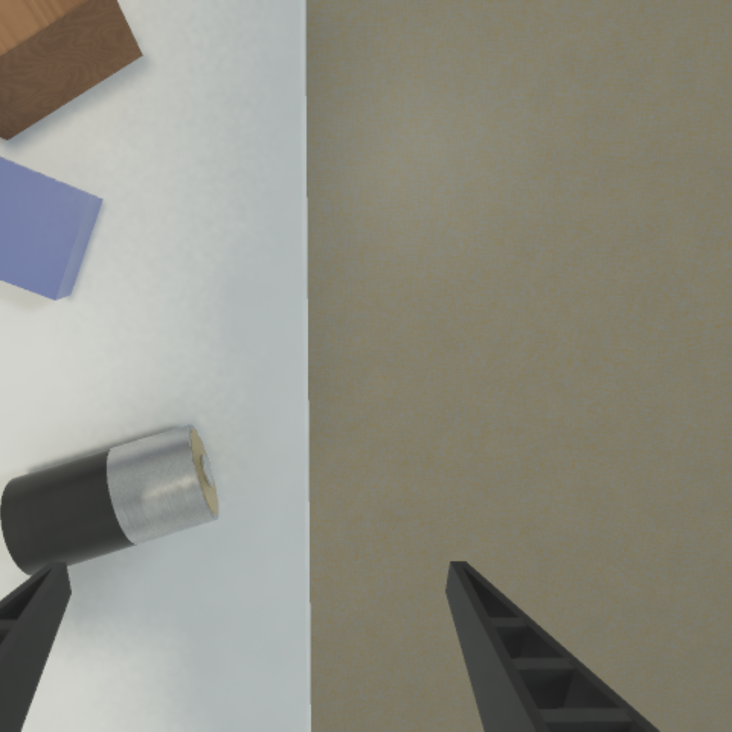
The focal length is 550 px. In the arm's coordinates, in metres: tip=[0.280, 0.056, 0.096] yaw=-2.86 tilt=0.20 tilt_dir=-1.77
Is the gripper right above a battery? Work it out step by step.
Battery: at (109, 500)
Spot straight below the gripper: (244, 415)
Gap right in the picture: about -0.042 m
Gap up in the picture: about -0.015 m
Picture right, in the arm's axes = (cos(yaw), sin(yaw)) = (cos(-2.86), sin(-2.86)) = (-0.961, -0.278)
Picture up, in the arm's axes = (-sin(yaw), cos(yaw)) = (0.278, -0.961)
Move = gap right * picture right + gap up * picture up = -0.042 * (-0.961, -0.278) + (-0.015) * (0.278, -0.961) = (0.036, 0.026) m
New position = tip + move = (0.280, 0.056) + (0.036, 0.026) = (0.316, 0.082) m
Length of the move = sqrt(0.036^2 + 0.026^2) = 0.044 m
Lined up (within 0.02 m)? 0.044 >= 0.02, so no
